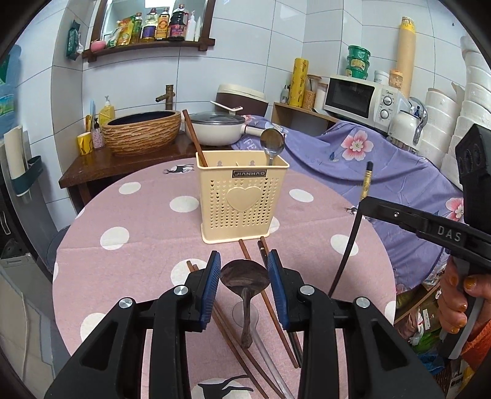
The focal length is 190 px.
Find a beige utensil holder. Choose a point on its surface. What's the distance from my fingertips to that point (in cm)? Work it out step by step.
Where the fingertips would meet: at (244, 255), depth ≈ 13.1 cm
Beige utensil holder: at (239, 191), depth ≈ 29.0 cm
Forward = object depth − fingertip depth = 29.0 − 13.1 = 15.9 cm
Right of the fingertips ≈ -0.9 cm
Down from the fingertips ≈ -5.7 cm
Straight-line distance = √(forward² + right² + down²) = √(15.9² + (-0.9)² + (-5.7)²) = 16.9 cm
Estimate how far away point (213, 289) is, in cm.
9.1
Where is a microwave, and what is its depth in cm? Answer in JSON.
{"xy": [370, 104], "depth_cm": 67.5}
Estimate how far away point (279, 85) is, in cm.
115.2
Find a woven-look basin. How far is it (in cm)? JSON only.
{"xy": [138, 133], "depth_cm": 59.2}
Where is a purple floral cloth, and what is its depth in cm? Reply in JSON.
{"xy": [334, 157], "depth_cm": 79.0}
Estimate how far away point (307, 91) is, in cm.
104.1
